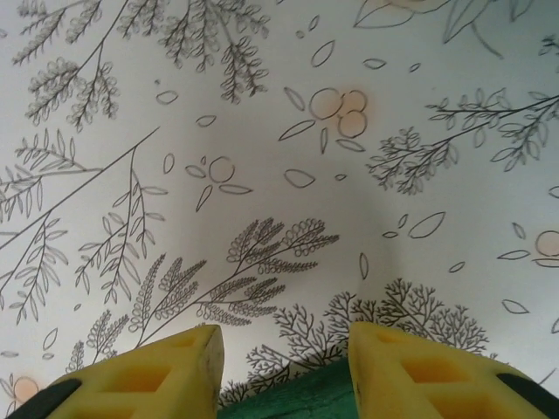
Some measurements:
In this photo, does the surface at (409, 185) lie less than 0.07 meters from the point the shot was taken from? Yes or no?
no
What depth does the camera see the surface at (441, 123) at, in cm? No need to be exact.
9 centimeters
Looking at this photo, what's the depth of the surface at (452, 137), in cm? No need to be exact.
9 centimeters
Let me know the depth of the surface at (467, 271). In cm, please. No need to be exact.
9 centimeters
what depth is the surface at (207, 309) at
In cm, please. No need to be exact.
11 centimeters
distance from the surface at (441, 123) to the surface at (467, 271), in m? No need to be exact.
0.04 meters
